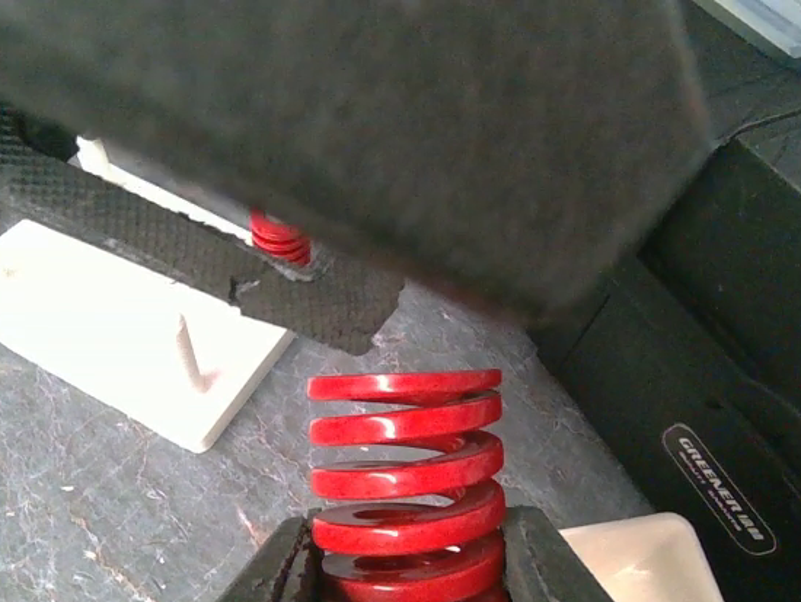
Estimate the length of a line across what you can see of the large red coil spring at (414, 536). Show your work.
True size ≈ 2.8 cm
Endpoints: (313, 540), (500, 534)
Size in pixels = sqrt((500 - 313)^2 + (540 - 534)^2) = 187 px
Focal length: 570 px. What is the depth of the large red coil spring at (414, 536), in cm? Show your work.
Distance = focal length * true size / size in pixels = 570 * 2.8 / 187 = 8.5 cm
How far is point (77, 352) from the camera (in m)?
0.273
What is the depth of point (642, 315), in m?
0.223
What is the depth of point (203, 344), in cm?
28.4
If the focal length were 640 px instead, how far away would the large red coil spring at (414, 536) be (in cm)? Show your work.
Distance = focal length * true size / size in pixels = 640 * 2.8 / 187 = 9.6 cm
